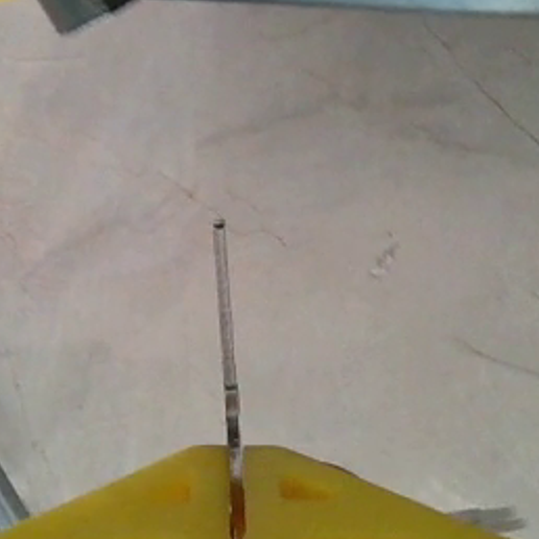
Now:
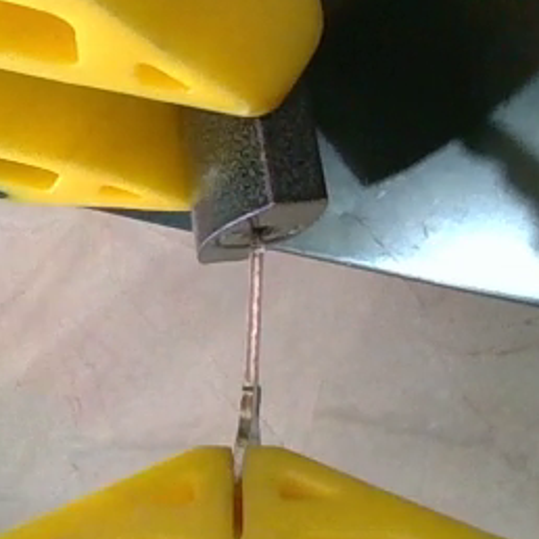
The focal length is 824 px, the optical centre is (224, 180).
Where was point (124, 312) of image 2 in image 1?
[21, 143]
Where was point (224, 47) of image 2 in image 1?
moved
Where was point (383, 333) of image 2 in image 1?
[230, 51]
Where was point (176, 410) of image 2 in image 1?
[89, 201]
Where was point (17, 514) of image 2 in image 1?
out of view
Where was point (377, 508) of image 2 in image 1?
on the gripper
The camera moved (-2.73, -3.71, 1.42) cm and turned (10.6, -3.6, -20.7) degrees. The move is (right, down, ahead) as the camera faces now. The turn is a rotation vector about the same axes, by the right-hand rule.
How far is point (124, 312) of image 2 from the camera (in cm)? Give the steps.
Same point in image 1: (21, 143)
Lens distortion: small
With the camera's turn undone = (21, 143) rotated by (-10.6, 3.6, 20.7) degrees = (73, 233)
Disparity in y = 233 − 312 = -79 px
Pixels from centre = 233 − 180 = 53 px
Depth = (focal length × move down − pixels from centre × move ahead) / disparity = (824 × (-3.71) − 53 × 1.42) / (-79) = (-3057.04 − 75.26) / (-79) = -3132.3 / (-79) = 39.6 cm
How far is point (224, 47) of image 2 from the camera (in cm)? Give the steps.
Same point in image 1: it moved, so can't triangulate
Depth ≈ 8.3 cm
